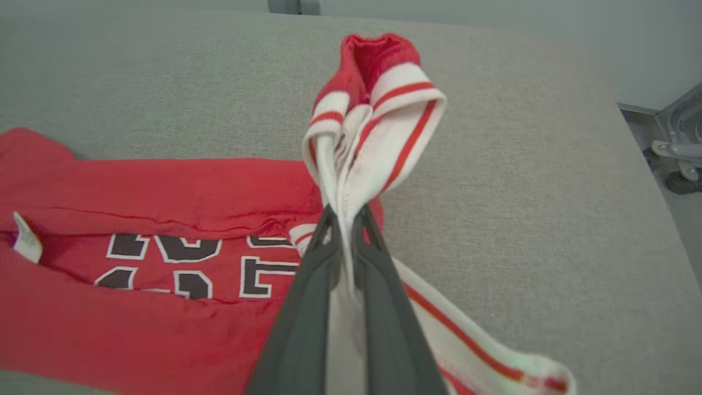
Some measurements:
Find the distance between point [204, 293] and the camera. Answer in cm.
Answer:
Roughly 17.0 cm.
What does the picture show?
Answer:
A dark gripper pinches the striped white edge of a red garment with black-and-white lettering on a grey surface.
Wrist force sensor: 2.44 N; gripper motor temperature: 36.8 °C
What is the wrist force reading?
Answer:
The wrist force sensor reads 2.44 N.
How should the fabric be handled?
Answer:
Grip firmly, lift slowly, avoid snagging
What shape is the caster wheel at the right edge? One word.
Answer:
Round
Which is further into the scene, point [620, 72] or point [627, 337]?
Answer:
I'd go with point [620, 72].
